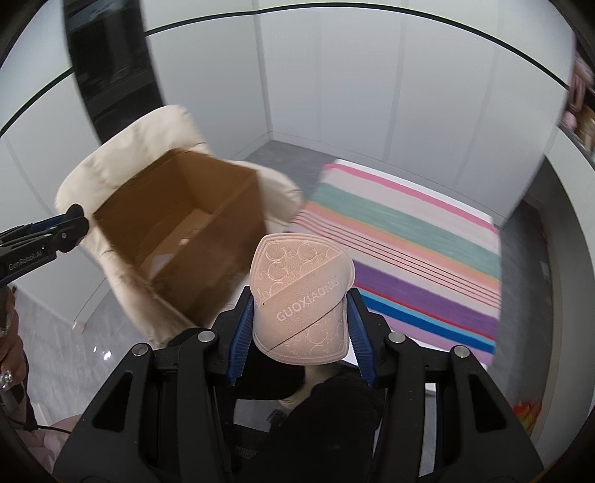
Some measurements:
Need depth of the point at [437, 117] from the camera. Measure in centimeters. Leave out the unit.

92.1

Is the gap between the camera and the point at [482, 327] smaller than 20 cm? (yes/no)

No

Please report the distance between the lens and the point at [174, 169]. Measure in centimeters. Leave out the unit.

53.1

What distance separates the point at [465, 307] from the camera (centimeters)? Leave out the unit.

38.3

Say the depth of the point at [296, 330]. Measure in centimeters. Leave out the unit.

10.0

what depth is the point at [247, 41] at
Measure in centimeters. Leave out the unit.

101.2

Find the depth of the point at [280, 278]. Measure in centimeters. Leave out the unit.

10.6

